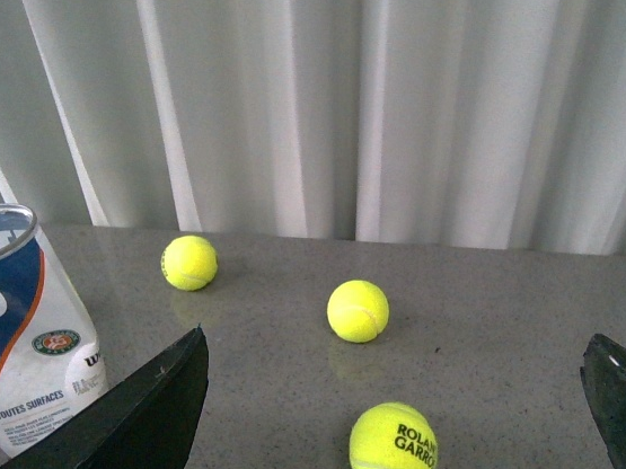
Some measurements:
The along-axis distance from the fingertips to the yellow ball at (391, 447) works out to 13 centimetres.
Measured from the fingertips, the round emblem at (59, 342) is 28 centimetres away.
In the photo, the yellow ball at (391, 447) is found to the right of the gripper.
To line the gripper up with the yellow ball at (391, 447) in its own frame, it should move 2 centimetres to the right and 22 centimetres down.
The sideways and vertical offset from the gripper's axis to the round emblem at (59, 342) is 20 centimetres to the left and 13 centimetres down.
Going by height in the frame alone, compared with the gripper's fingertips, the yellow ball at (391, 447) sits lower.
